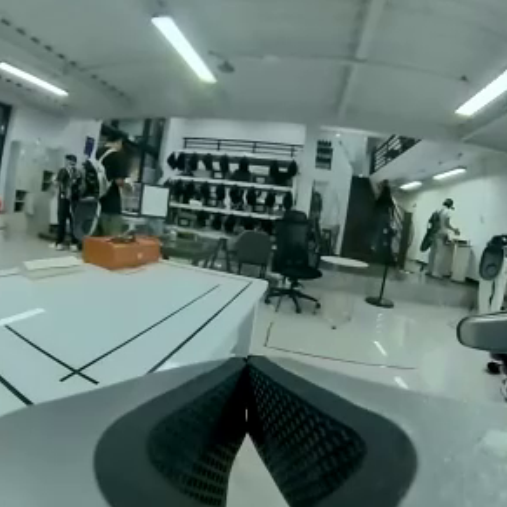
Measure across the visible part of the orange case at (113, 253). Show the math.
Physical size ≈ 27.9 cm
Endpoints: (82, 253), (161, 253)
Size in pixels = 161 - 82 = 79 px
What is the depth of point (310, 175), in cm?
395.2
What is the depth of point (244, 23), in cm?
227.1
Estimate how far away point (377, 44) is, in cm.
220.0
